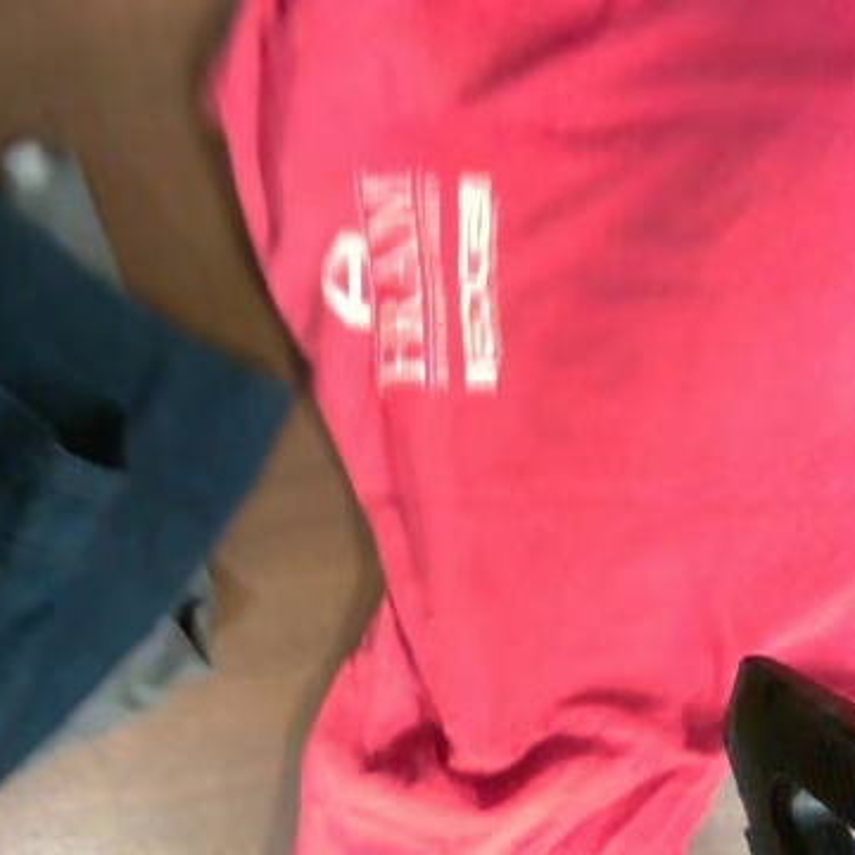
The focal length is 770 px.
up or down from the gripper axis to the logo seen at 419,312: down
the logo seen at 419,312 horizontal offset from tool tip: right by 0.028m
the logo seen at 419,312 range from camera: 0.369m
